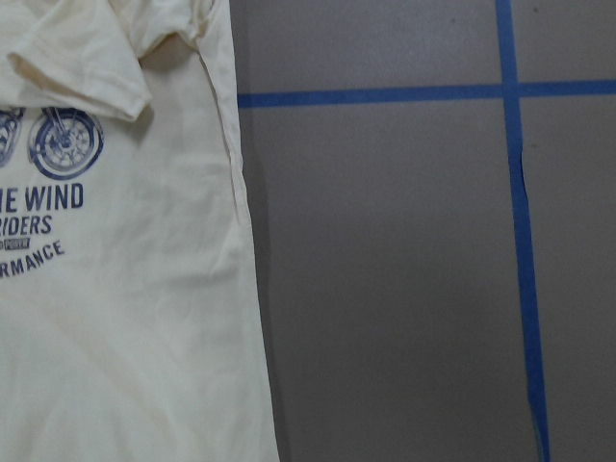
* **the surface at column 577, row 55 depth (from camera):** 288 millimetres
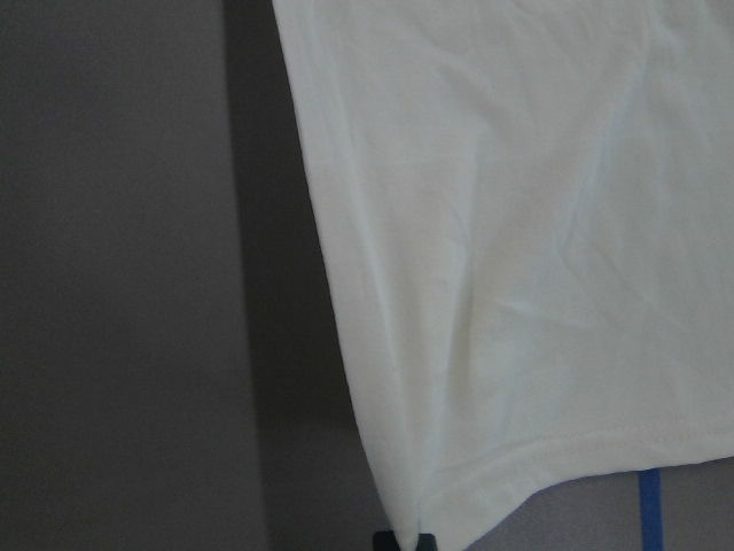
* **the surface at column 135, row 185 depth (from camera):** 208 millimetres
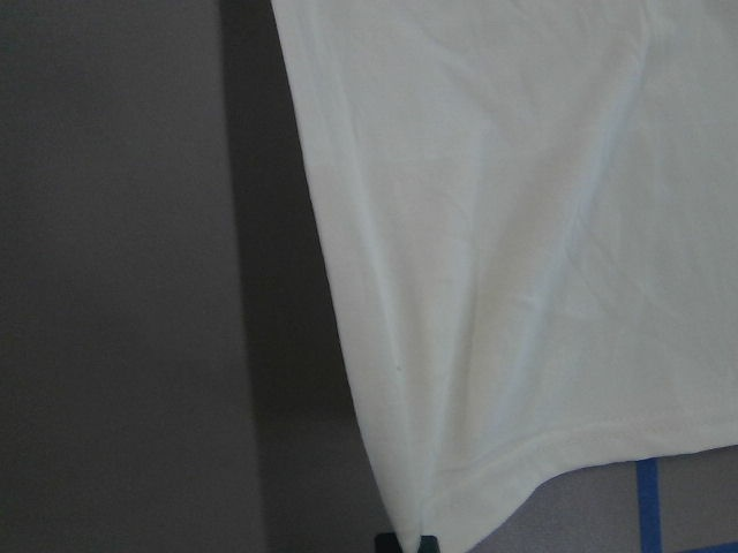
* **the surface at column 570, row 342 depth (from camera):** 253 millimetres
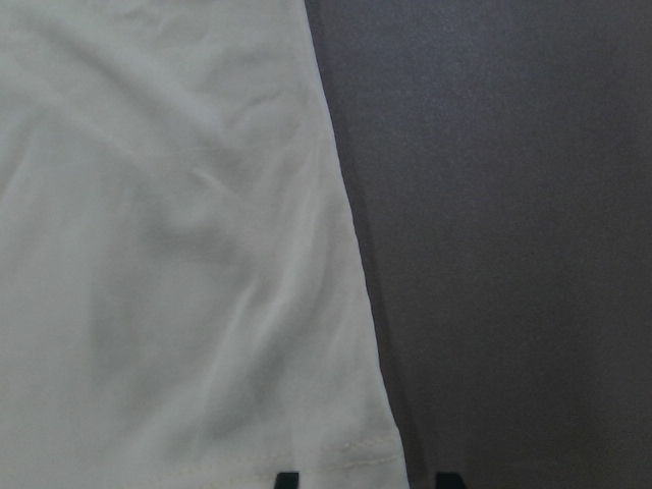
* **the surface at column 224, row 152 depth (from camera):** 190 millimetres
